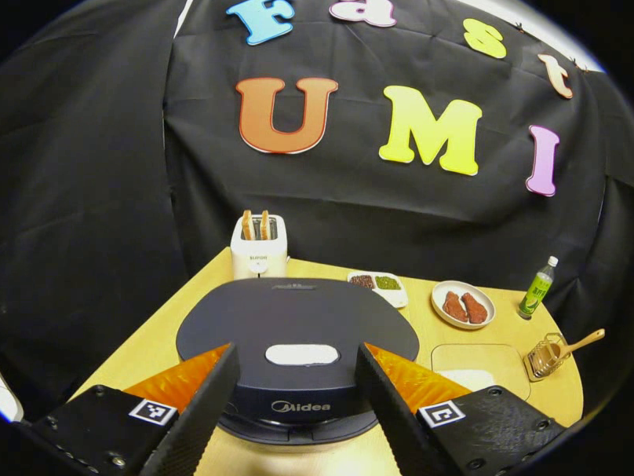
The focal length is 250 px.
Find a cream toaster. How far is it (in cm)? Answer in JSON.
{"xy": [259, 248], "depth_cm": 46.7}
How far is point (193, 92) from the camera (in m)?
0.608
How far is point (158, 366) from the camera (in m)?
0.335
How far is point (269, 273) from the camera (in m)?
0.489
